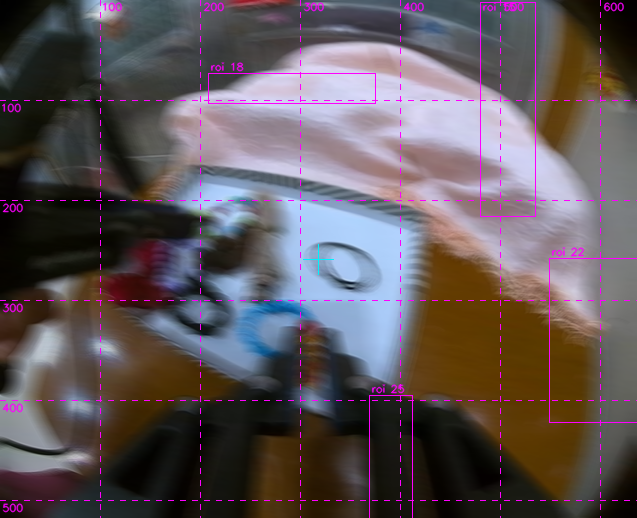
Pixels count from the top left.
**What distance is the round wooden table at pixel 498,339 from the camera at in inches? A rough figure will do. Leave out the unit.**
8

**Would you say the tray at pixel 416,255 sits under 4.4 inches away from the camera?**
No.

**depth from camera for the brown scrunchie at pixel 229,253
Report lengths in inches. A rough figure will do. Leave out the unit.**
10

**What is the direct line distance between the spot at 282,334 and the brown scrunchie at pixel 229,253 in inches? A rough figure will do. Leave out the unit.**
4

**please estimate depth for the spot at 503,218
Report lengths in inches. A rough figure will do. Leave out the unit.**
9

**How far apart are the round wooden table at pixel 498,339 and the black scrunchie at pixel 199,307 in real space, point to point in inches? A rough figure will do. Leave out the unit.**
13

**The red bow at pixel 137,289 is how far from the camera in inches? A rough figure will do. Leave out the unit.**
9

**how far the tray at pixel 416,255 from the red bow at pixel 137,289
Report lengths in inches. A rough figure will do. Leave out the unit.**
12

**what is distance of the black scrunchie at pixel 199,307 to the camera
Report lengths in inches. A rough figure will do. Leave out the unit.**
9

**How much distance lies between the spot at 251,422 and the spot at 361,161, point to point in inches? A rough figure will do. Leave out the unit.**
13

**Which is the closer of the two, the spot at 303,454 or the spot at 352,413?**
spot at 352,413

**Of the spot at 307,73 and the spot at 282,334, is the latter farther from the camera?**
No.

